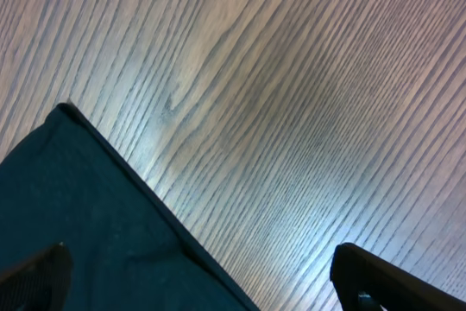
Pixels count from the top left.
Q: How far should the hand move laterally to line up with the black fabric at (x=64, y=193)?
Options: right 11.5 cm | left 11.5 cm
A: left 11.5 cm
Q: How far should the end effector advance along its axis to be level with the black fabric?
Options: 12.5 cm | 20.2 cm
A: 12.5 cm
